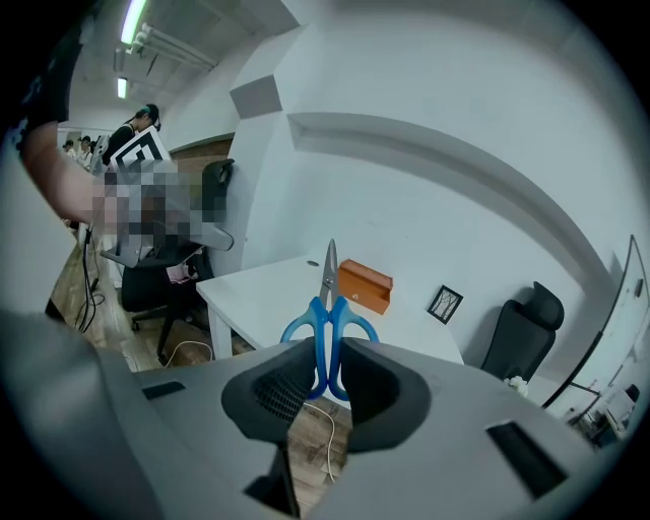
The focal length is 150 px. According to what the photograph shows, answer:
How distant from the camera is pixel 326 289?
143 mm

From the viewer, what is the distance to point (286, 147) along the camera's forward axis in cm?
82.2

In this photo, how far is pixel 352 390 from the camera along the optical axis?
0.09 meters

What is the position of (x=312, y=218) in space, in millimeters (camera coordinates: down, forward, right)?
(-249, 902, -86)

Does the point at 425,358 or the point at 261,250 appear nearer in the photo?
the point at 425,358

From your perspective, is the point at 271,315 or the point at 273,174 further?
the point at 273,174

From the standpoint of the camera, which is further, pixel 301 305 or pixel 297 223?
pixel 297 223

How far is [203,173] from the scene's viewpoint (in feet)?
2.75

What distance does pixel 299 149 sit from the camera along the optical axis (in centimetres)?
85.6

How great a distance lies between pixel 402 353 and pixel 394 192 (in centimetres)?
79.8

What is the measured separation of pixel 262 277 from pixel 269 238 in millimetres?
606

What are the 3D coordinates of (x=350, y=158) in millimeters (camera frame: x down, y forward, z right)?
(-557, 748, 134)

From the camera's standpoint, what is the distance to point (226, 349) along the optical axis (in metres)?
0.48

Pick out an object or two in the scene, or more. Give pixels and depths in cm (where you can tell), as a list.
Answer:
- box (365, 284): 70.5 cm
- scissors (328, 317)

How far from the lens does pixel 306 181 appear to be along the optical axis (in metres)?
0.88

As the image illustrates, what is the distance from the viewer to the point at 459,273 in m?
0.64

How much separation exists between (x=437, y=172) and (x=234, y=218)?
3.927 feet

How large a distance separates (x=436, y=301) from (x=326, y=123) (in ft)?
3.72
